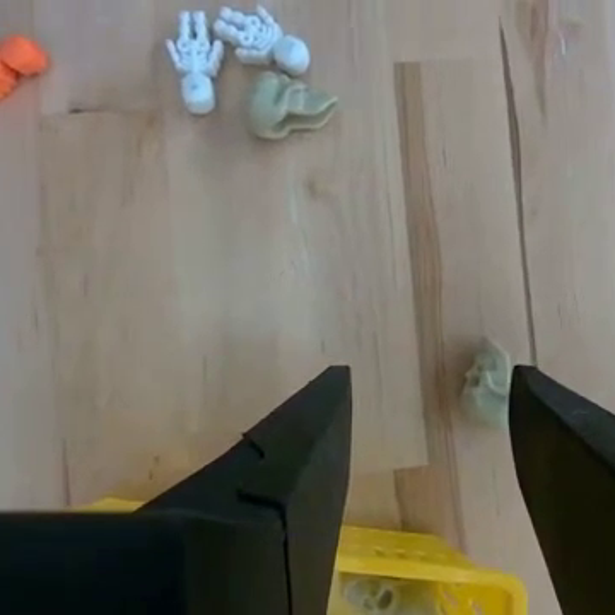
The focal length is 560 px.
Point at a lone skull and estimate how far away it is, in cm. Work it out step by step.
Location: (487, 380)
Opposite edges: (483, 423), (490, 340)
Span in the image = sqrt((490 - 483)^2 + (423 - 340)^2) = 83 px
True span: about 3.2 cm
Depth = focal length * true span / span in the image = 560 * 3.2 / 83 = 21.6 cm
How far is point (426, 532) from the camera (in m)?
0.210
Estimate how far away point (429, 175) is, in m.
0.214
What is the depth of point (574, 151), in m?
0.219
